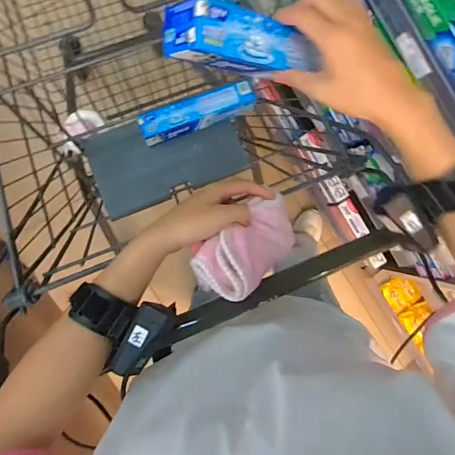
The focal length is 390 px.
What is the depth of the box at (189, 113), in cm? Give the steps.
Edges: (140, 131), (255, 92)
True span ~ 20.9 cm
Apparent span = sqrt((255 - 140)**2 + (131 - 92)**2) = 121 px
Depth = focal length * true span / apparent span = 390 * 20.9 / 121 = 67.4 cm
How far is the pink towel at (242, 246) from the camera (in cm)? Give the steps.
Edges: (198, 285), (284, 203)
True span ~ 13.2 cm
Apparent span = sqrt((284 - 198)**2 + (285 - 203)**2) = 119 px
Depth = focal length * true span / apparent span = 390 * 13.2 / 119 = 43.3 cm
